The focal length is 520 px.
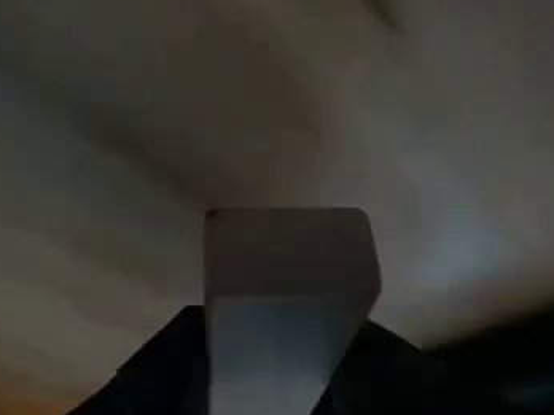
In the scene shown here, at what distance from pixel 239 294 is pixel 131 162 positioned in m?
0.037

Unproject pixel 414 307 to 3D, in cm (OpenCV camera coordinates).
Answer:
(3.8, 2.8, 14.8)

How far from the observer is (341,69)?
0.083 meters

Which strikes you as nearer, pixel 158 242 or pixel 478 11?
pixel 478 11

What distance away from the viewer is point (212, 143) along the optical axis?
9.2 centimetres

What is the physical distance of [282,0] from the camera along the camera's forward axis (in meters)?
0.073

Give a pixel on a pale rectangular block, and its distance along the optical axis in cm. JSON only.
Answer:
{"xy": [290, 315], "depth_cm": 7.4}

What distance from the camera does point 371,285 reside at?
72 millimetres

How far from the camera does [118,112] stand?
84 mm

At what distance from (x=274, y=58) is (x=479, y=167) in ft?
0.161

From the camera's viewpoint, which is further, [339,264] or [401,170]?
[401,170]

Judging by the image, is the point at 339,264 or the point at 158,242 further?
the point at 158,242

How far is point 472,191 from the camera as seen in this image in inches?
4.35

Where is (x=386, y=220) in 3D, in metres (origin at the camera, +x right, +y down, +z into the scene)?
(0.023, 0.003, 0.115)

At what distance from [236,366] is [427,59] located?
0.058 m

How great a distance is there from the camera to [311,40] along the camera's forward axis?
0.258 feet

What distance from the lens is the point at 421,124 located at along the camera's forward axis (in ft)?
0.310

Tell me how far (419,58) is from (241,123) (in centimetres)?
3.0
